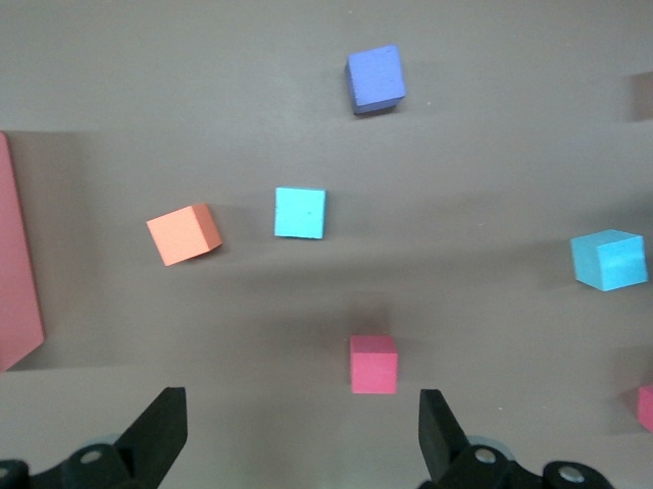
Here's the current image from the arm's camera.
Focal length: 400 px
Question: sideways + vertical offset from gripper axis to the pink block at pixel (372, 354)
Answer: The sideways and vertical offset from the gripper's axis to the pink block at pixel (372, 354) is 6.6 cm right and 10.6 cm down.

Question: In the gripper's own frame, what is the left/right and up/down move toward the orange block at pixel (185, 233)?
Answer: The gripper should go 16.7 cm left and 5.3 cm up.

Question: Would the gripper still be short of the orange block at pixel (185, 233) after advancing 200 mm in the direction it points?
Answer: yes

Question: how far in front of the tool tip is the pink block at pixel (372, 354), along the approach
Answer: Approx. 34.6 cm.

